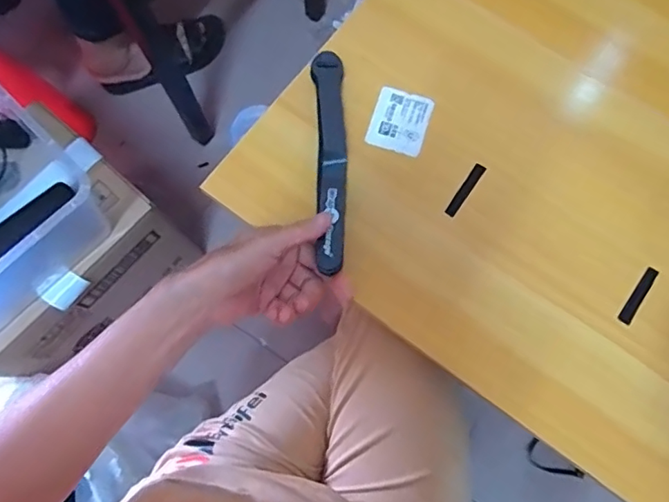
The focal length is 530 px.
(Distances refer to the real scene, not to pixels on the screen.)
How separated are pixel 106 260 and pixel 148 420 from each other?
0.307m

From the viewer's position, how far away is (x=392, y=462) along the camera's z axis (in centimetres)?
45.2

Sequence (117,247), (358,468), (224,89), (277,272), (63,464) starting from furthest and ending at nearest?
(224,89) > (117,247) > (358,468) > (277,272) > (63,464)

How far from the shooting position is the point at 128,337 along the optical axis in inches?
14.32

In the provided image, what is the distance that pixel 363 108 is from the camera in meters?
0.494

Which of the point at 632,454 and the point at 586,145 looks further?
the point at 586,145

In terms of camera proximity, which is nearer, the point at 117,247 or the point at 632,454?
the point at 632,454

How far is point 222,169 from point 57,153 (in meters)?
0.351

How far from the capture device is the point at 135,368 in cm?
36.9

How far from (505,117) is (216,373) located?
624 mm

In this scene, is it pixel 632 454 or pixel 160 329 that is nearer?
pixel 160 329

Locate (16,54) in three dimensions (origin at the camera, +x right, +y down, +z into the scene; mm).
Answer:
(-642, -396, 1070)

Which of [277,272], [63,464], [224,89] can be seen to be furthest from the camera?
[224,89]

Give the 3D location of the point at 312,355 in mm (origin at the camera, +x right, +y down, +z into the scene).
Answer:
(-23, 105, 547)

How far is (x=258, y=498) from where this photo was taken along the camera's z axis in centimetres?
41.6

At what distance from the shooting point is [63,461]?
35.3 centimetres

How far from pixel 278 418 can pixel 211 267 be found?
0.197 m

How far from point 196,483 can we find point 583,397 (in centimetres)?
31.7

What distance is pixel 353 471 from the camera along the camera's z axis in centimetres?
46.8

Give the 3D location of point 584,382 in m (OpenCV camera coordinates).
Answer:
(0.210, 0.110, 0.451)

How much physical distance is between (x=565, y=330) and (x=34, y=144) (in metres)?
0.677

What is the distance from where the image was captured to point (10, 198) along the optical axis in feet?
2.246

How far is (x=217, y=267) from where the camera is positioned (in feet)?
1.242
